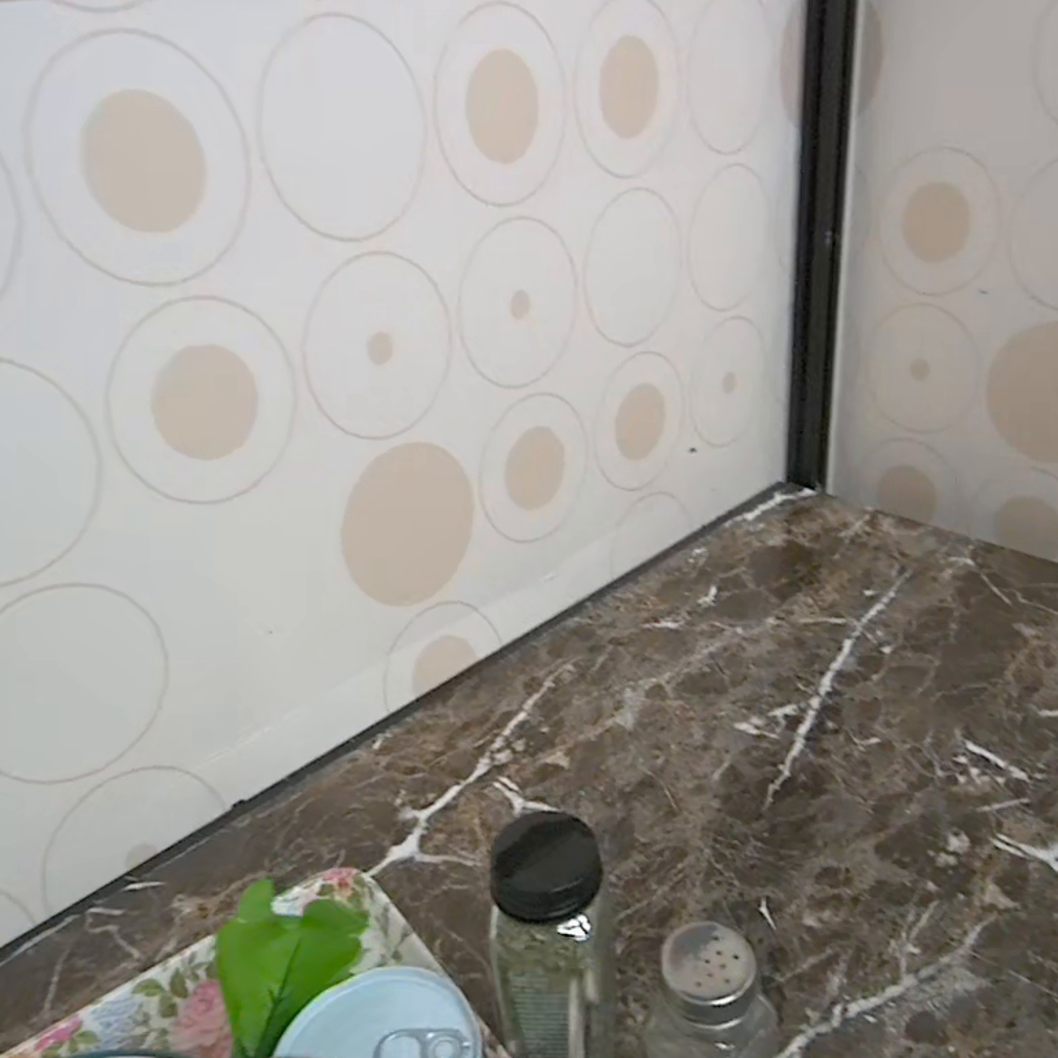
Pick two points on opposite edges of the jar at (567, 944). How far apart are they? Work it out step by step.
Physical span ≈ 4.6 cm
Edges: (489, 946), (613, 944)
Span in the image = √((613 - 489)² + (946 - 944)²) = 124 px
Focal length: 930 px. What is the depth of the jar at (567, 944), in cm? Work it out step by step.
Depth = focal length · physical span / span in the image = 930 · 4.6 / 124 = 34.5 cm
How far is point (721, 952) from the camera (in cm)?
32.2
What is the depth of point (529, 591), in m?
0.715
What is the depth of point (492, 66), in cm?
55.7
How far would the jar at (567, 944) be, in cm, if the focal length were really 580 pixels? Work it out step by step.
Depth = focal length · physical span / span in the image = 580 · 4.6 / 124 = 21.5 cm
